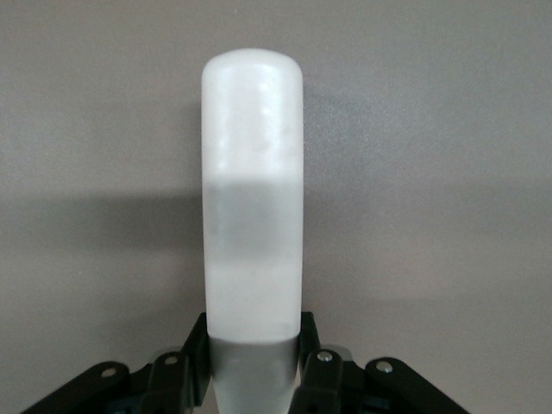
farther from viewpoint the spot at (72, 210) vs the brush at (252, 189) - the spot at (72, 210)
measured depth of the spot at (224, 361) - 0.129 meters
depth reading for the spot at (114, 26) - 0.156 meters
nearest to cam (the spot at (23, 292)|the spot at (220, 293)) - the spot at (220, 293)
